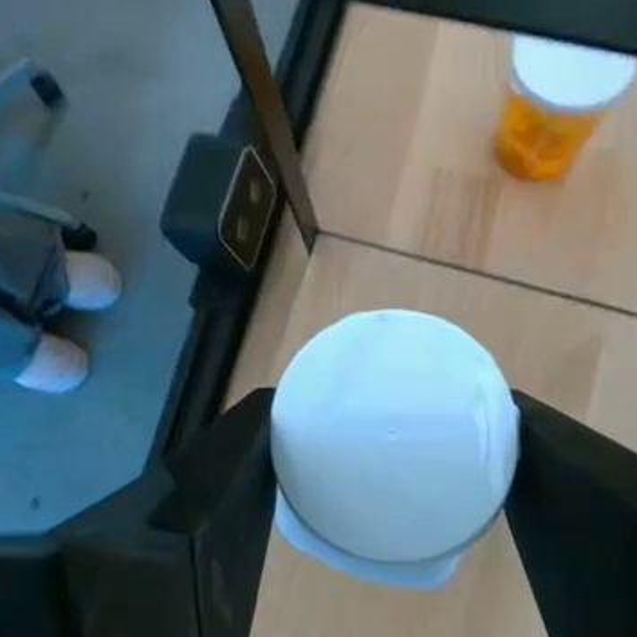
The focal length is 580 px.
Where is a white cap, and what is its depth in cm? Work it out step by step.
Position in the image: (572, 76)
Edges: (512, 67), (627, 90)
Size in the image = sqrt((627 - 512)**2 + (90 - 67)**2) = 117 px
Real size ~ 4.2 cm
Depth = focal length * real size / size in the image = 580 * 4.2 / 117 = 20.8 cm
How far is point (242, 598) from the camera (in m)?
0.082
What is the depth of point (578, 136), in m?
0.233
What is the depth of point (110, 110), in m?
1.254
